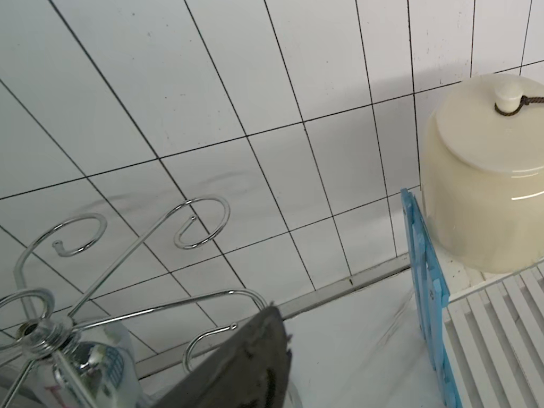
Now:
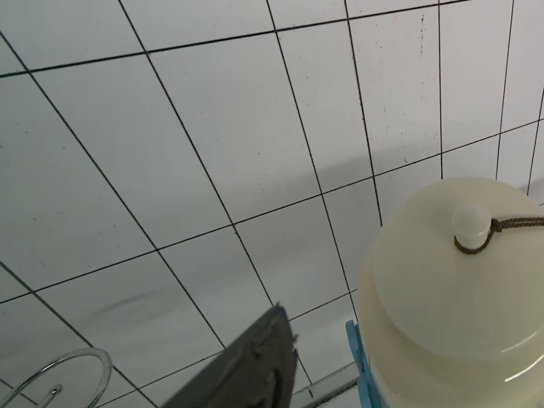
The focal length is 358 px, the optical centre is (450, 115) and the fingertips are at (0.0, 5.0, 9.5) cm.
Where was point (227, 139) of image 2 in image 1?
[305, 47]
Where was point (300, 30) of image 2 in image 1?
out of view
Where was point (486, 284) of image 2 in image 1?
[517, 134]
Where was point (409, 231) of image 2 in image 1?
[462, 100]
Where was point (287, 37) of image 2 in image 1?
out of view
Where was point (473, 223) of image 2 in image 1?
[509, 93]
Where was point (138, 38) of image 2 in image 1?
out of view
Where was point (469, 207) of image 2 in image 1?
[507, 83]
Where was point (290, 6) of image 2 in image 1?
out of view
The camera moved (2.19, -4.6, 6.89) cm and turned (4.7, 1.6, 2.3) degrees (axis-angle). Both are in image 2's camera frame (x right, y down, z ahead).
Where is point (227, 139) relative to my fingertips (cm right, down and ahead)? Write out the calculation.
Same point in image 1: (305, 47)
Lens distortion: small
With the camera's turn undone = (305, 47) rotated by (-4.7, -1.6, -2.3) degrees = (293, 82)
Disparity in x = 293 - 227 = 66 px
Pixels from centre = 293 - 450 = -157 px
Depth = (focal length * move right - pixels from centre * move ahead) / disparity = (358 * 2.19 - (-157) * 6.89) / 66 = (784.02 - (-1081.73)) / 66 = 1865.75 / 66 = 28.3 cm
Right of the camera: about -17.9 cm
Down from the camera: about 1.8 cm
Offset = (right, down, depth) - fingertips = (-17.9, 1.8, 28.3) - (0.0, 5.0, 9.5) = (-17.9, -3.2, 18.8) cm
If I closed now, would that point be between the fingertips? no
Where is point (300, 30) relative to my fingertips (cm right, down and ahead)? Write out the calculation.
Same point in image 1: out of view, so can't triangulate
Depth by eye: about 26.9 cm
Right of the camera: about -11.4 cm
Down from the camera: about -6.0 cm
Offset = (right, down, depth) - fingertips = (-11.4, -6.0, 26.9) - (0.0, 5.0, 9.5) = (-11.4, -11.0, 17.4) cm
If I closed now, would that point be between the fingertips? no
